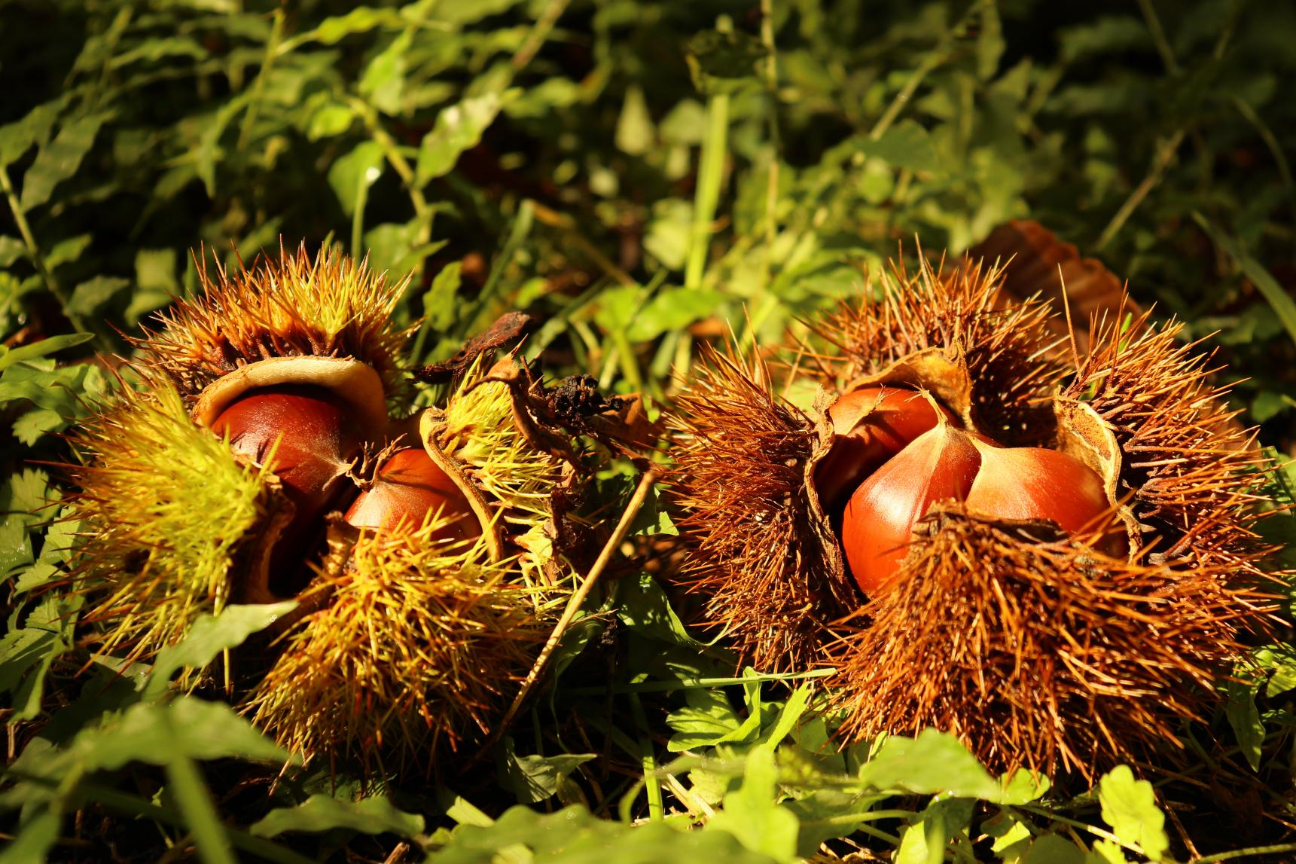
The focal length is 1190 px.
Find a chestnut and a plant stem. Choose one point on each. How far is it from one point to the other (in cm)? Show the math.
Chestnut: pixel (870, 436), depth ≈ 19.1 cm
Plant stem: pixel (580, 597), depth ≈ 18.6 cm
Difference in the image plane ≈ 5.3 cm
Depth difference = 19.1 − 18.6 = 0.5 cm
Total distance = √(difference in the image plane² + depth difference²) = √(5.3² + 0.5²) = 5.3 cm
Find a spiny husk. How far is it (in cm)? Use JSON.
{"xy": [1038, 646], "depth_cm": 16.0}
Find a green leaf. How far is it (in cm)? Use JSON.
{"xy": [174, 736], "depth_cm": 13.7}
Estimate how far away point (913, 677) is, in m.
0.167
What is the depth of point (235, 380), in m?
0.180
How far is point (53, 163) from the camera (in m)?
0.241
